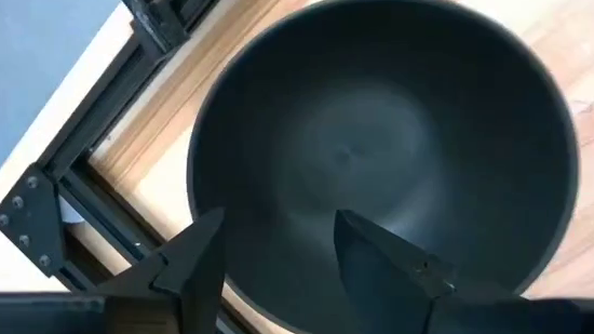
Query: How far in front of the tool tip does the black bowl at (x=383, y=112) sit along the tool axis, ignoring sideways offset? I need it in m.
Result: 0.093 meters
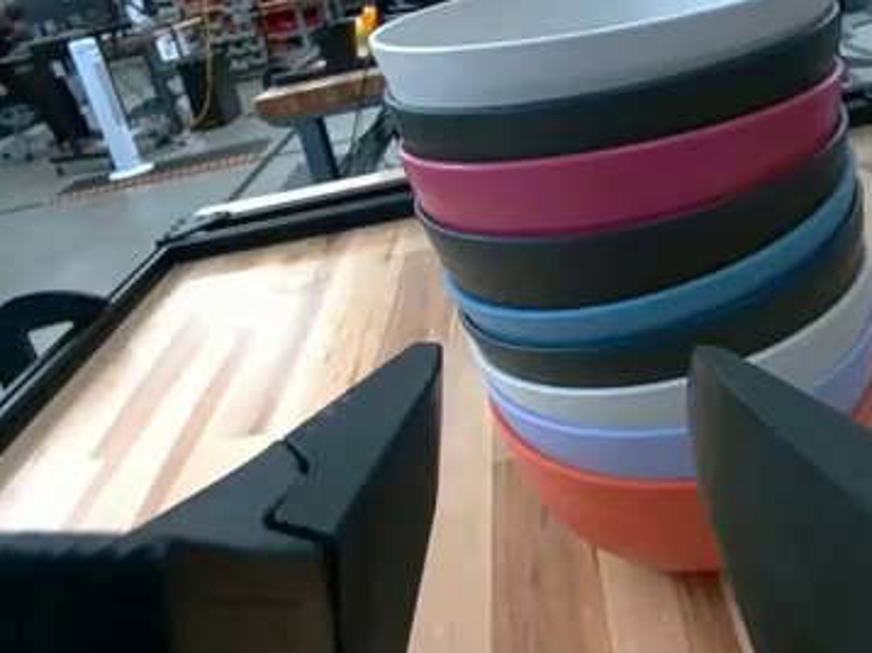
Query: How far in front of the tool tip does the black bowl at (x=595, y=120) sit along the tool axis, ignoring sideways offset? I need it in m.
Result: 0.106 meters
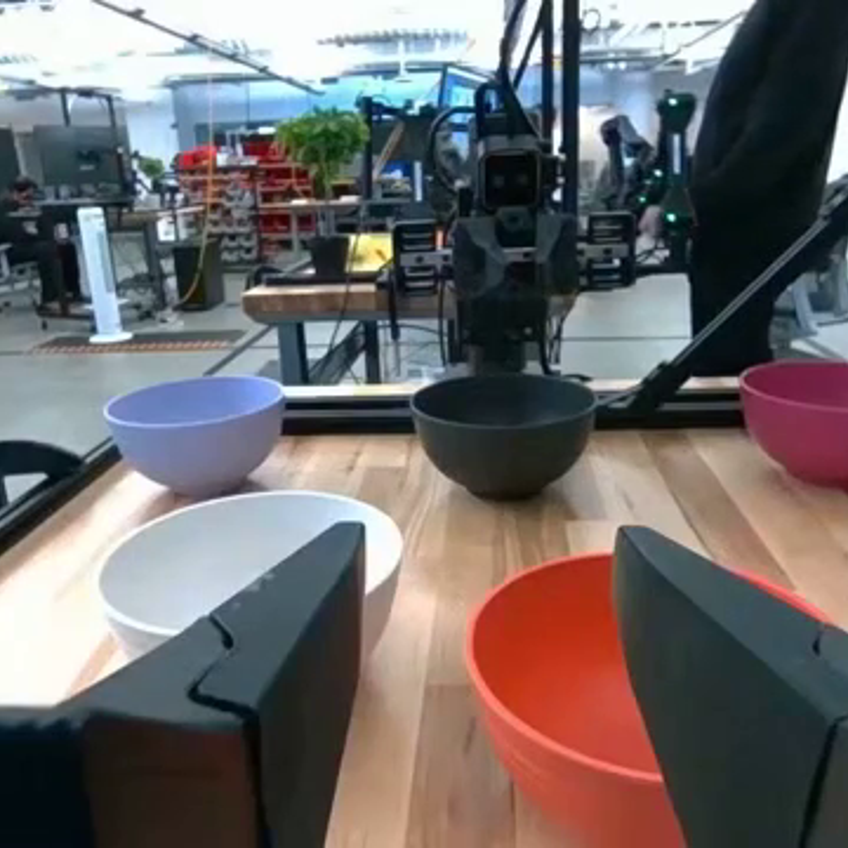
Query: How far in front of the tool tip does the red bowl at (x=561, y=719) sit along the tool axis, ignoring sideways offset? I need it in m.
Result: 0.187 meters
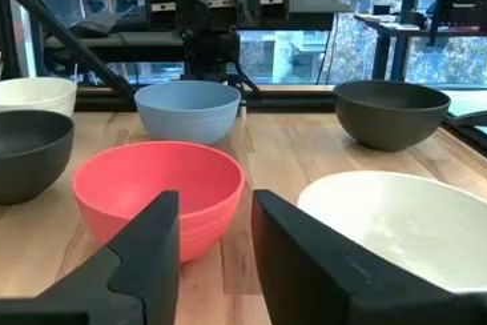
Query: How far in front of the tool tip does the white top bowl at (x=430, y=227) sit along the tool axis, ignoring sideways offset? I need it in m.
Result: 0.214 meters
